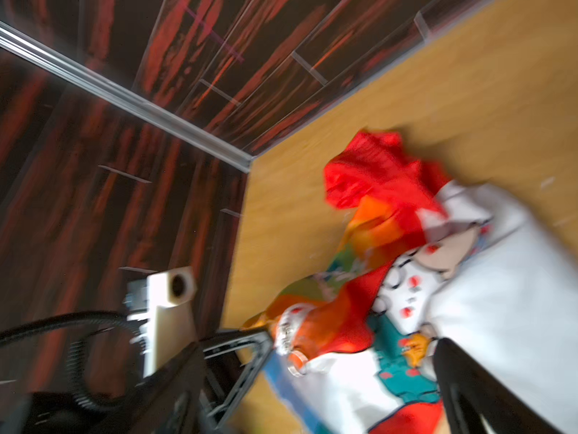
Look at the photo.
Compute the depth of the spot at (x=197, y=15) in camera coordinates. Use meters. 0.493
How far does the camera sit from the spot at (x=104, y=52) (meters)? 0.628
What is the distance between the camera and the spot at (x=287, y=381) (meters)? 0.307
